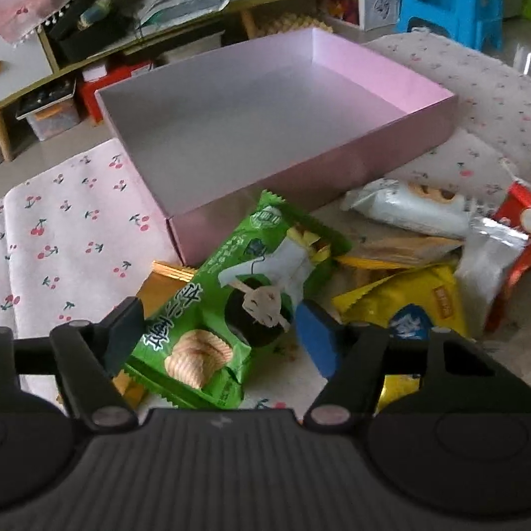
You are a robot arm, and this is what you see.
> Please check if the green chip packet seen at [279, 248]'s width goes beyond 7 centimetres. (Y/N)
N
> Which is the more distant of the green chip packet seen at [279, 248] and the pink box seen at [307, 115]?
The pink box
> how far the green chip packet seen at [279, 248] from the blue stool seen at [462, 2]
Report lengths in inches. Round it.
52 inches
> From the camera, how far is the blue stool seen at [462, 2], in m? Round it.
0.90 metres
